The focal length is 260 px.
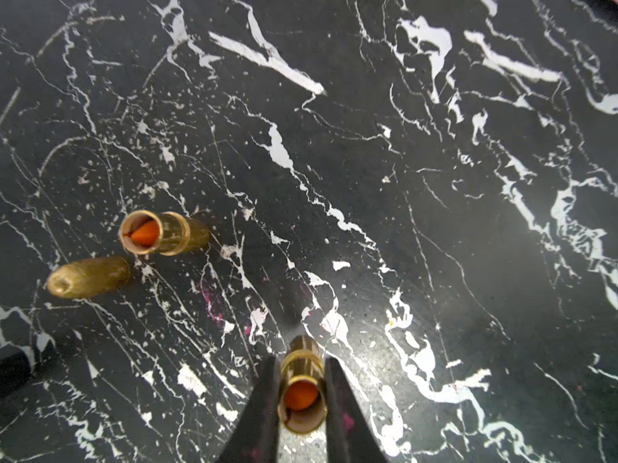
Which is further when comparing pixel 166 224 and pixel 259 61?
pixel 259 61

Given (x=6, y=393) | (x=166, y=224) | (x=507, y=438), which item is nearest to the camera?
(x=166, y=224)

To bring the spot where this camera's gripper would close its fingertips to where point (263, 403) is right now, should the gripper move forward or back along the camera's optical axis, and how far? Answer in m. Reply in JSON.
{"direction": "back", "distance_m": 0.026}

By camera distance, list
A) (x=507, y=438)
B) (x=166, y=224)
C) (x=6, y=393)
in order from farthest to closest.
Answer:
(x=507, y=438) → (x=6, y=393) → (x=166, y=224)

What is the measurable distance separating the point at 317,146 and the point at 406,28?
0.318 ft

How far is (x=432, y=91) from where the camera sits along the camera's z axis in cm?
17.1

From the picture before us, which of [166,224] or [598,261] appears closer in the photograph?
[166,224]

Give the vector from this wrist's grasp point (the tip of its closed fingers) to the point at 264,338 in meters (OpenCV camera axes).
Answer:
(-0.026, 0.012, 0.062)

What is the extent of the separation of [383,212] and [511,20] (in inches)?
6.12

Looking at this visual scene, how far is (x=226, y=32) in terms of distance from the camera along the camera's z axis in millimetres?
161

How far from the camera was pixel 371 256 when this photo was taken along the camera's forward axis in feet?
0.541

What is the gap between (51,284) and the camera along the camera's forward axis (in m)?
0.117

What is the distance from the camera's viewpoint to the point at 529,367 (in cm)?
17.1

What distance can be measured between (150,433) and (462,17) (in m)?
0.316

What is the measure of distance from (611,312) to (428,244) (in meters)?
0.134

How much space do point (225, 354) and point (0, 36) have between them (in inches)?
8.81

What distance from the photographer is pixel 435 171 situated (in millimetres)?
169

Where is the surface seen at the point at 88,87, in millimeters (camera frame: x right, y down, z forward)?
(-134, -82, 154)

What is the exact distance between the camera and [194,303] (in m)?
0.156

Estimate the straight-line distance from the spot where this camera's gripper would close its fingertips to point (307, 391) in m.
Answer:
0.012

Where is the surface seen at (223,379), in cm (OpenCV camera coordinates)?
(-5.1, 8.3, 15.6)

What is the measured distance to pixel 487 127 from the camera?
0.173 m

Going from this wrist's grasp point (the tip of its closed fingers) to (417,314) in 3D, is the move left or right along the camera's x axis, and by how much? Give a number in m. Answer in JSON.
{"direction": "right", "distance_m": 0.070}

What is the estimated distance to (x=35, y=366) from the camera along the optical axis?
0.149 m

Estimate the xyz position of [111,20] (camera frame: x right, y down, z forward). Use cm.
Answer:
(-12.2, -12.2, 15.6)

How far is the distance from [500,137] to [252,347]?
20.6 cm

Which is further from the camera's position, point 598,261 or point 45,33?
point 598,261
